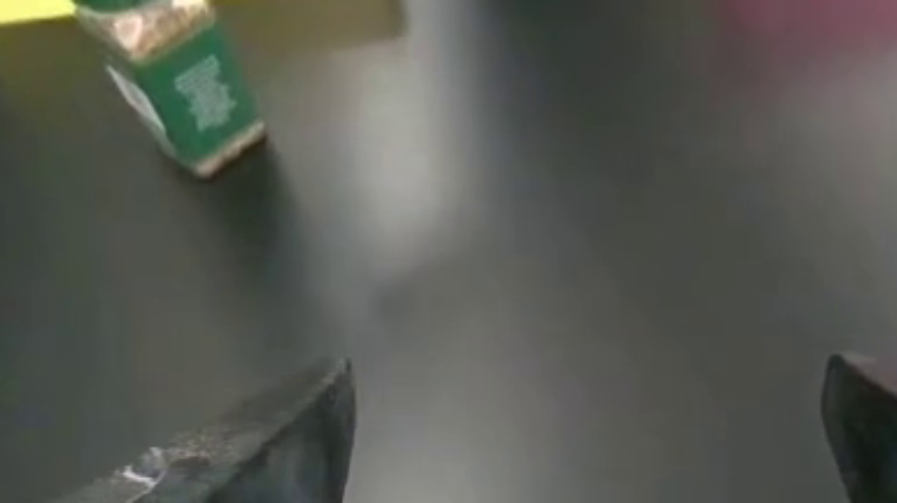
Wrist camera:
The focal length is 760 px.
I'd like the distance from the camera to the green-lidded jar.
~29.1 centimeters

How far do the fingertips need to slide left or right to match up with the green-lidded jar?
left by 16.2 centimeters

How far is the green-lidded jar displaced vertically from the end effector's aim, in the end effector frame?
up by 4.6 centimeters

